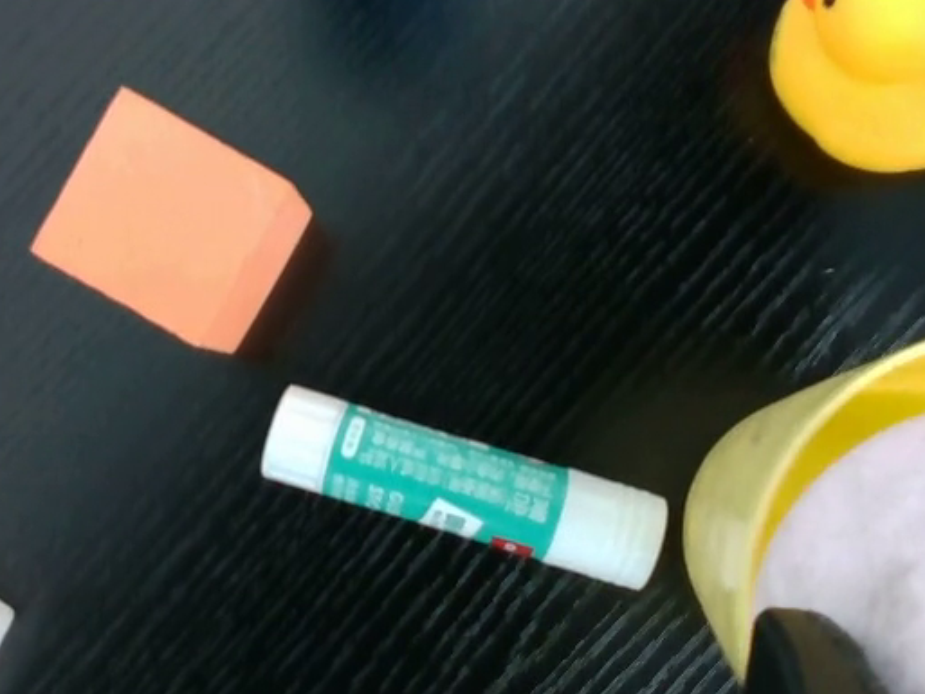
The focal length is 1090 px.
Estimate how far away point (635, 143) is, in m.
0.254
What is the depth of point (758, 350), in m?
0.250
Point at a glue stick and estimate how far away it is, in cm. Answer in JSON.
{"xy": [462, 487], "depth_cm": 22.8}
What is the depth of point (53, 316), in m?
0.257
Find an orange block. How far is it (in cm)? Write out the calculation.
Location: (168, 219)
Edges: (133, 311), (228, 145)
Size in the image = sqrt((228 - 133)**2 + (311 - 145)**2) = 191 px
Actual size ~ 3.7 cm
Distance = focal length * actual size / size in the image = 1090 * 3.7 / 191 = 21.1 cm
